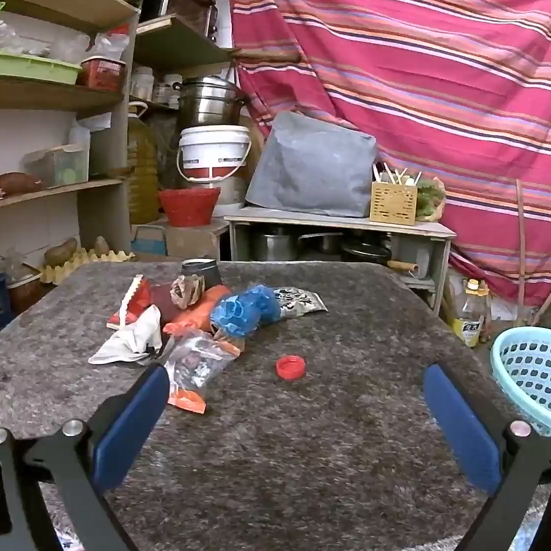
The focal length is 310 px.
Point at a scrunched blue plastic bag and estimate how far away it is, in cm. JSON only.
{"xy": [239, 313], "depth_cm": 32.5}
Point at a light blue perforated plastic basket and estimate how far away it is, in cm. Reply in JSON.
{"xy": [534, 381], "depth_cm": 39.0}
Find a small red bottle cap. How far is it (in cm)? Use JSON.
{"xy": [289, 367], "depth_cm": 32.9}
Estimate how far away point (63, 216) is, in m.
0.888
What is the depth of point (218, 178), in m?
1.157
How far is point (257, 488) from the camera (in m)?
0.186
